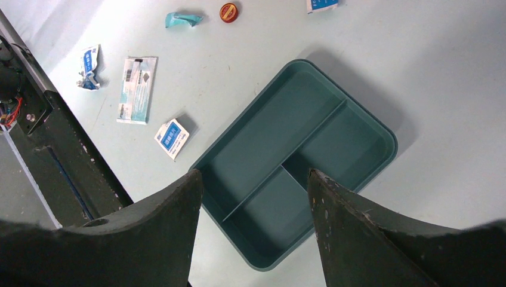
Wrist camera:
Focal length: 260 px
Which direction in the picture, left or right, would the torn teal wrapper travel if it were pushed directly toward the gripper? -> Right.
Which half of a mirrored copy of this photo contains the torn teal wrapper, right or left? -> Right.
